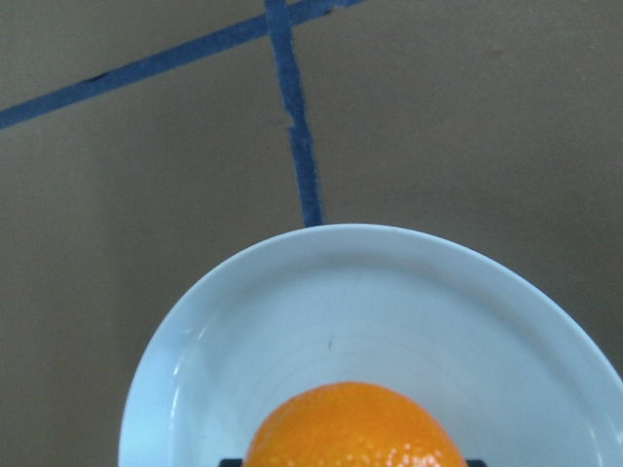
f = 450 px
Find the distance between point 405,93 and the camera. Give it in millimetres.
177
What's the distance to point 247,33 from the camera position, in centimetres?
19.8
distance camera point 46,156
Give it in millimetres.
228
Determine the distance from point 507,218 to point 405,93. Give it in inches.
2.4
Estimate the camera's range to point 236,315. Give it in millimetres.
184
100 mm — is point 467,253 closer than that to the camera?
No.
